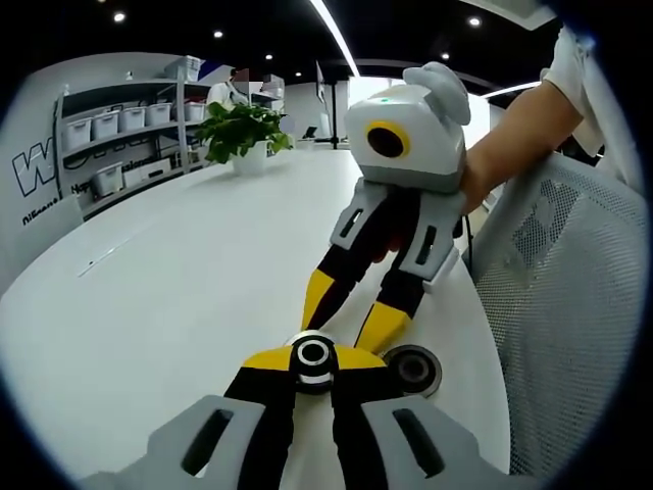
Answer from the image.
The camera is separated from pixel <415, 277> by 12 cm.
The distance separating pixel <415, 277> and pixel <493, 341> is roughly 11 cm.
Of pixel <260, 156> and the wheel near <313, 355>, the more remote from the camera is pixel <260, 156>.
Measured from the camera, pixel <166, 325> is 15 cm away.
